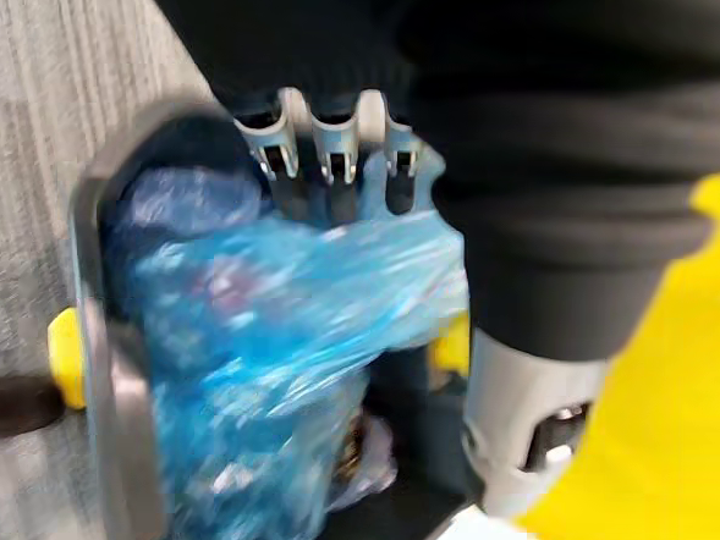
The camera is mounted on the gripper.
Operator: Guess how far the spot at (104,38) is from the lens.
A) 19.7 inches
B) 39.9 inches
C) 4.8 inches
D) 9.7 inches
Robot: A
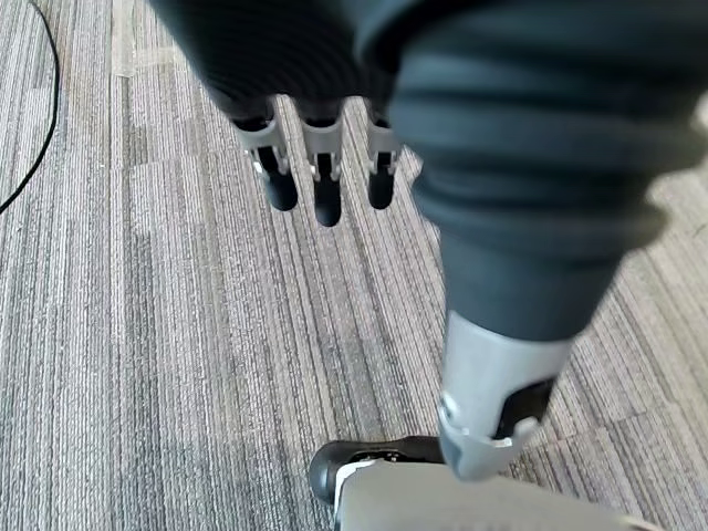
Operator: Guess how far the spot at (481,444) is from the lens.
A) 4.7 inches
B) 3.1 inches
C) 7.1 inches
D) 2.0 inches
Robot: B
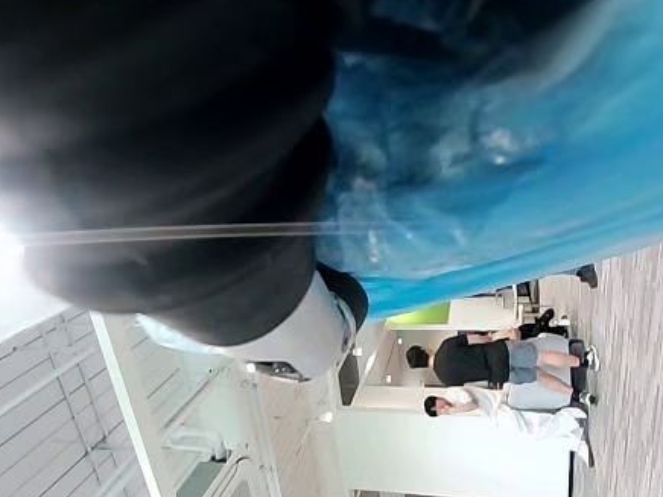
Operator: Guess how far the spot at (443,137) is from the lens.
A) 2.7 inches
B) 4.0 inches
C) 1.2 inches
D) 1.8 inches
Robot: B
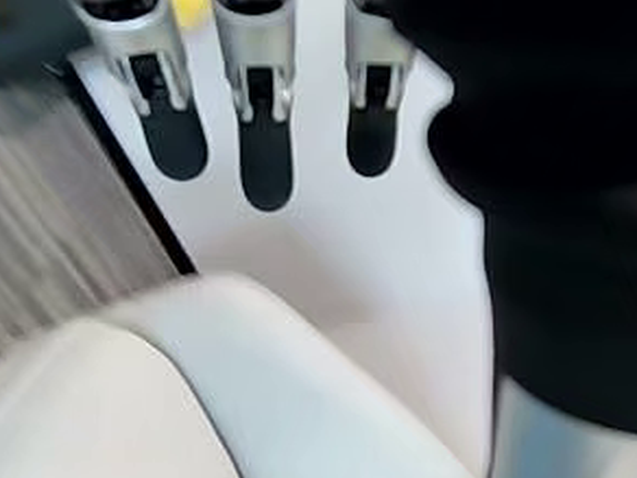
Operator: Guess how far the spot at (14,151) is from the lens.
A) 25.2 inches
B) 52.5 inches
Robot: B
